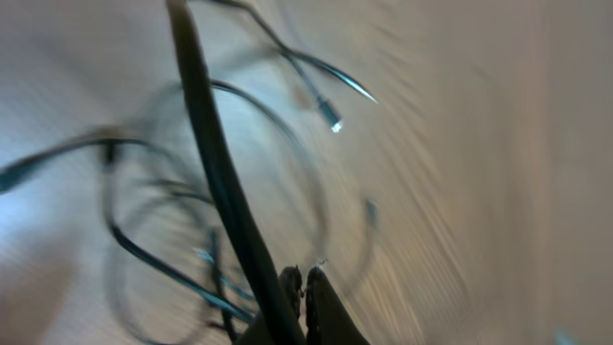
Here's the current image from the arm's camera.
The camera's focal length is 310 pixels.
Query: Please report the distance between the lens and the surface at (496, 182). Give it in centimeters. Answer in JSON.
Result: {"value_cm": 54.4}
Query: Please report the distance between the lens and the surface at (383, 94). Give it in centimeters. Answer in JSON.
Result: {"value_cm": 36.7}
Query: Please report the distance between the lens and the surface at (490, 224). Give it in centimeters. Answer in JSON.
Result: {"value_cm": 58.4}
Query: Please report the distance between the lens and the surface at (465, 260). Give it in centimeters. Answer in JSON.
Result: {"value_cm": 58.4}
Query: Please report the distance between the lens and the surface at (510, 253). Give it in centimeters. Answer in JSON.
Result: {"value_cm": 66.1}
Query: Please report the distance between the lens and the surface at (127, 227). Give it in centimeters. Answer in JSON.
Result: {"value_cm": 28.4}
